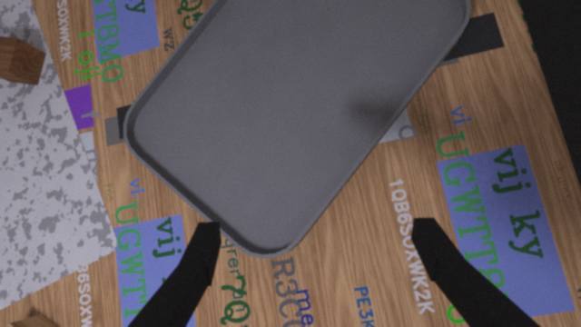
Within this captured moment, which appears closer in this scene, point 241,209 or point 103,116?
point 241,209

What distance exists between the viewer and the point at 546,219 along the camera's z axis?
0.268m

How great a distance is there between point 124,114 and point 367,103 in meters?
0.211

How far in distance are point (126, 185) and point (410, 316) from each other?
25.0 cm

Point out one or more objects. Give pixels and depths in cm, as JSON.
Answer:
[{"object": "tray", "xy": [283, 106], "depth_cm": 31.2}, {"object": "cube", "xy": [20, 61], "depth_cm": 34.0}]

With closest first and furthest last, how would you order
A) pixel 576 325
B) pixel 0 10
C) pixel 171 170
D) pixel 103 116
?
pixel 576 325
pixel 171 170
pixel 103 116
pixel 0 10

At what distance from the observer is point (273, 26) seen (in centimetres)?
32.4

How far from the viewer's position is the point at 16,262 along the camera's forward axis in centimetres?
33.6

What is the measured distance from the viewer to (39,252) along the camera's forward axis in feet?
1.096

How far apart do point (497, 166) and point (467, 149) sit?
24 mm

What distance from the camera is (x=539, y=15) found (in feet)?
3.699

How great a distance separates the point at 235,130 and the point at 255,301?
0.445 ft

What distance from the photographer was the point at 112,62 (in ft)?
1.152

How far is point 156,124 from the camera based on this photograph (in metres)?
0.330

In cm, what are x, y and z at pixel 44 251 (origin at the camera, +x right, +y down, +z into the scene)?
(-21.3, 7.6, 33.3)

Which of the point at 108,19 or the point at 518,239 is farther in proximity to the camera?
the point at 108,19

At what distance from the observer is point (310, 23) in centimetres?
31.9

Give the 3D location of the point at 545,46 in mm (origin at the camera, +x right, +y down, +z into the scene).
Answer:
(736, -337, 1111)
